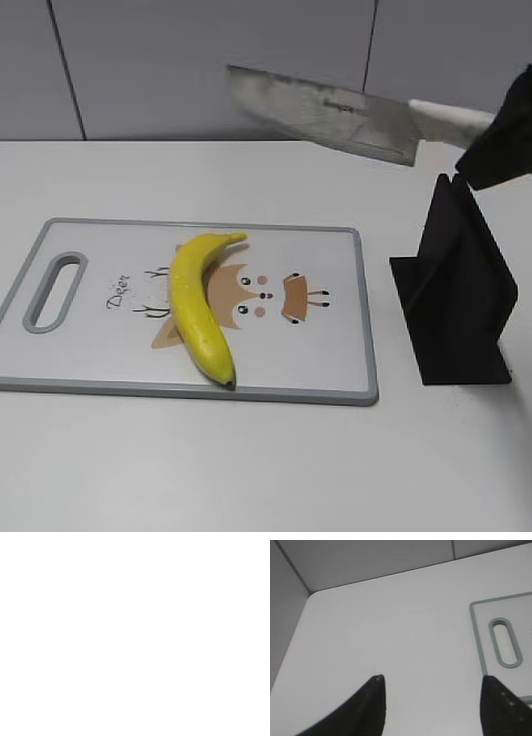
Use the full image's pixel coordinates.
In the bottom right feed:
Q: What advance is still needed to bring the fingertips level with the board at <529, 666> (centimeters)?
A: approx. 25.8 centimeters
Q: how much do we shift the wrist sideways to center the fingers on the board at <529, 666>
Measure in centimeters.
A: 15.9 centimeters right
